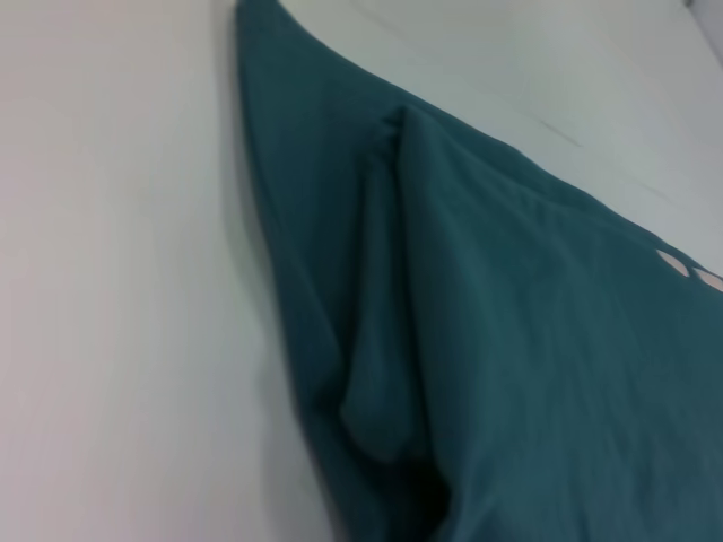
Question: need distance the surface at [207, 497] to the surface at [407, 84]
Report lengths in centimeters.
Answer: Approx. 26 cm

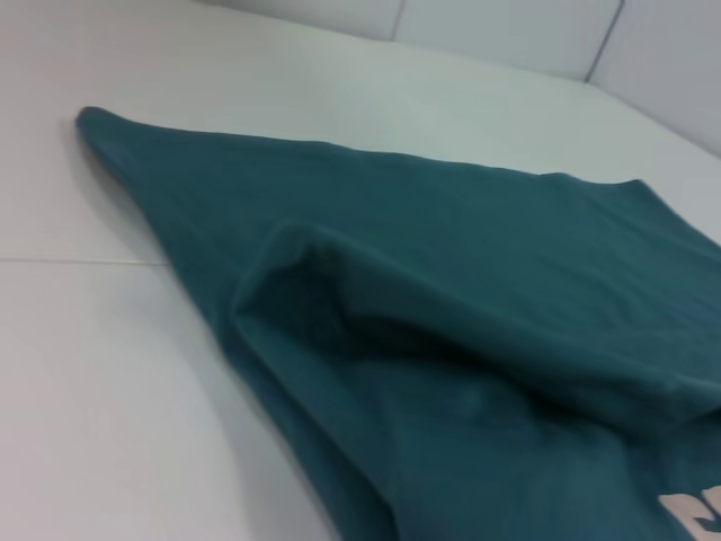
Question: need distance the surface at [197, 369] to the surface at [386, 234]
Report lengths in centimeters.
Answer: Approx. 19 cm

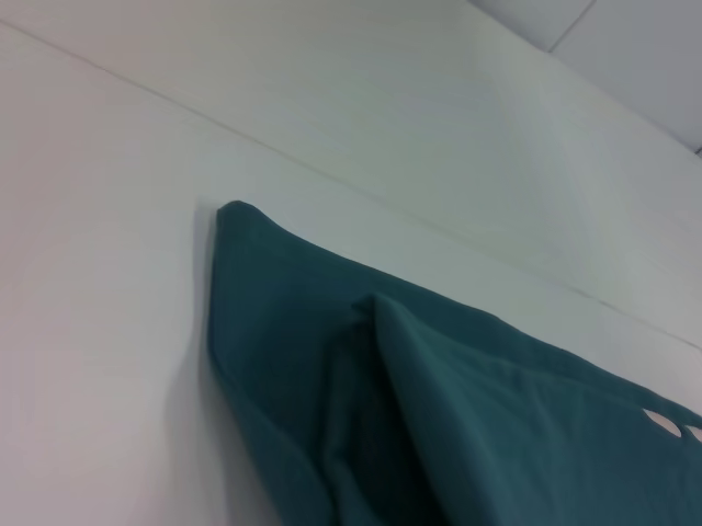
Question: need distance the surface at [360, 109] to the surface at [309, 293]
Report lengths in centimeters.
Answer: Approx. 23 cm

